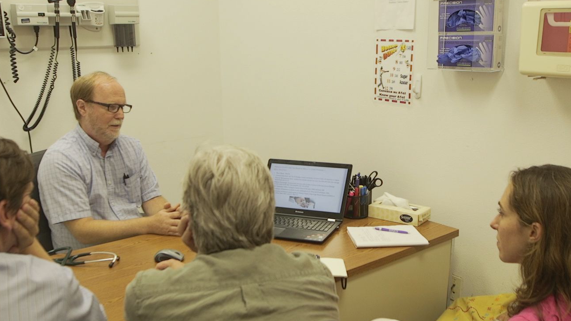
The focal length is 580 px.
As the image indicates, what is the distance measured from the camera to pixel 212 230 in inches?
50.9

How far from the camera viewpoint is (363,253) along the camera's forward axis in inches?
83.6

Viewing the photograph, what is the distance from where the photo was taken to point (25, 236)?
1.37 m

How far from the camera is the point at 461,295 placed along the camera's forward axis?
8.34ft

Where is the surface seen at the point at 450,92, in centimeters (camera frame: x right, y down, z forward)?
(70, -29, 243)

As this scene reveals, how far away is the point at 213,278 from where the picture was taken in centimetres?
122

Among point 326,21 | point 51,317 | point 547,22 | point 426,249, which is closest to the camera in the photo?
point 51,317

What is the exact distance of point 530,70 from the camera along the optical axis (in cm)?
199

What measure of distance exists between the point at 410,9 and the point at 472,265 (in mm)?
1145

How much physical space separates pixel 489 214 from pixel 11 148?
5.98 ft

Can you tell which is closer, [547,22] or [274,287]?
[274,287]

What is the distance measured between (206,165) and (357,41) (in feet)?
5.48

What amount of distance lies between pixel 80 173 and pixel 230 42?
150cm

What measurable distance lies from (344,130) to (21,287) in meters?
2.01

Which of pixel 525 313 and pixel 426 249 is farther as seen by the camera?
pixel 426 249

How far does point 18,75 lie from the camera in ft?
9.41

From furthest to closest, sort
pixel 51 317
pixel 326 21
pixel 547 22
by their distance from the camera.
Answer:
pixel 326 21
pixel 547 22
pixel 51 317

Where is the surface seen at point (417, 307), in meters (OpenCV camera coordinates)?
(0.55, 0.60, 2.35)

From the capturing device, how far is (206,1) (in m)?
3.52

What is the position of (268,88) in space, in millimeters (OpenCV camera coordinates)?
(-94, -412, 3360)

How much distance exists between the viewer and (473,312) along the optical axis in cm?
218

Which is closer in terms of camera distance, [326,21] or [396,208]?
[396,208]

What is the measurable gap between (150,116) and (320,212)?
4.59ft
